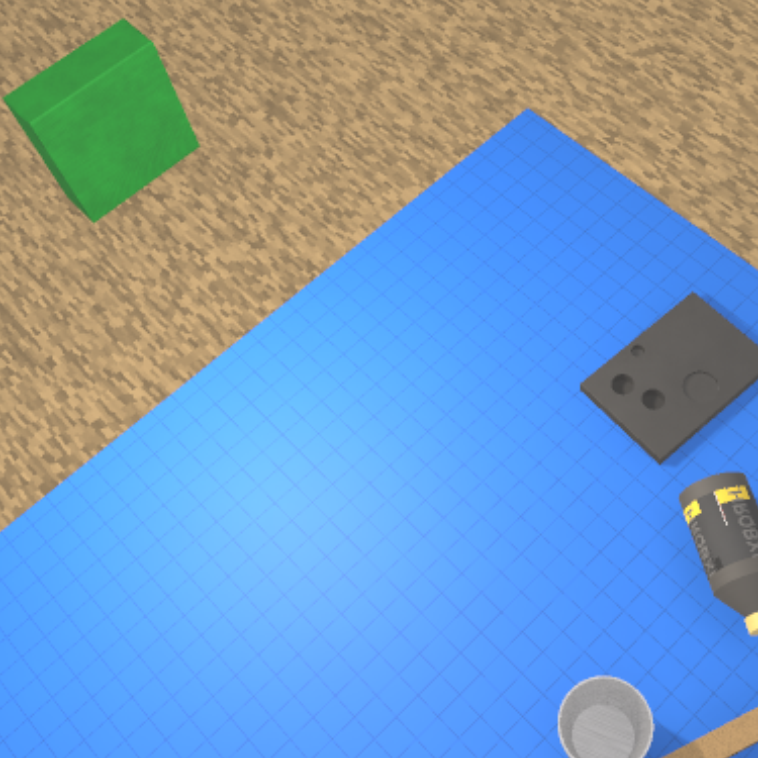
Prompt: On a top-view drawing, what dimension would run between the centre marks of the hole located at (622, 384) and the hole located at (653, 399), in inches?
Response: 1.3

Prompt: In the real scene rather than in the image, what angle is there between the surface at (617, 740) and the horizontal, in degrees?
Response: 0

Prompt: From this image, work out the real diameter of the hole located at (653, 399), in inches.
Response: 0.9

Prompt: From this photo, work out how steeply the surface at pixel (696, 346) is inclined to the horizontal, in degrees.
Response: 0

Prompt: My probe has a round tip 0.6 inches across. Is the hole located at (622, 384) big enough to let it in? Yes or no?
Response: yes

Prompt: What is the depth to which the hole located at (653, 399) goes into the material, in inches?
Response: 0.5

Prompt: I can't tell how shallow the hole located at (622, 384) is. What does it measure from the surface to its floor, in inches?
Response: 0.5

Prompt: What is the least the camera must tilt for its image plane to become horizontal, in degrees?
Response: 30

